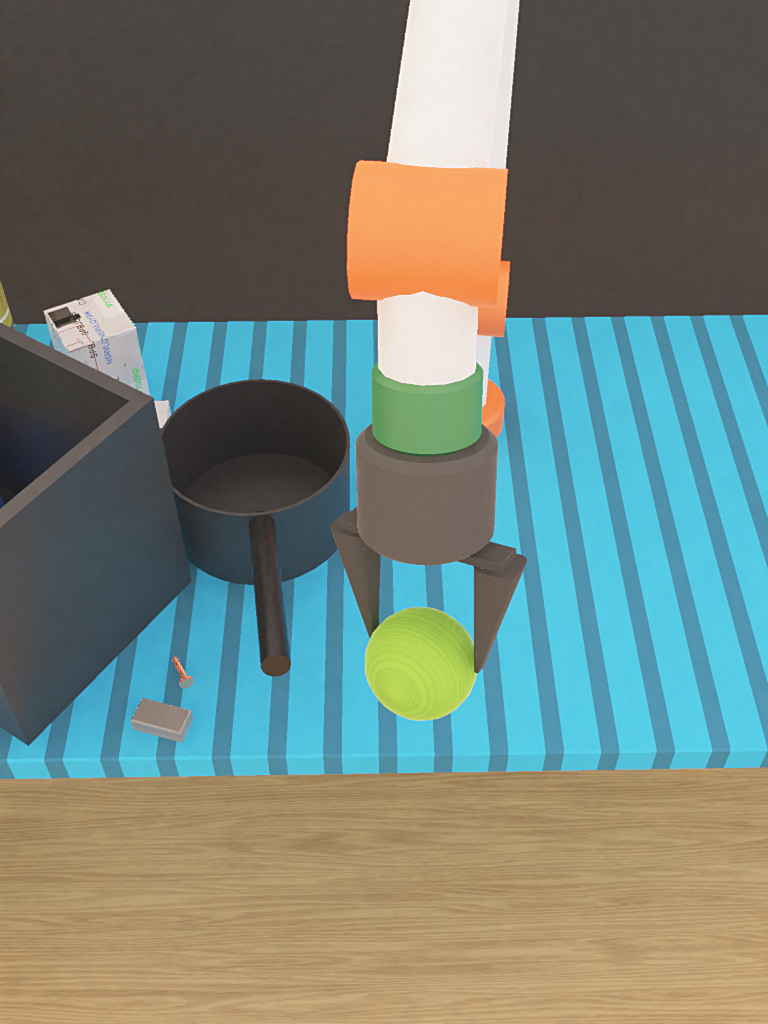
| the block at (x=162, y=720) compared to the pot at (x=252, y=472), nearer | The block. |
| which farther the point at (x=439, y=847) or the bolt at (x=184, y=678) | The point at (x=439, y=847). |
| depth separation the box at (x=99, y=337) to the point at (x=66, y=294) | 38.9 centimeters. |
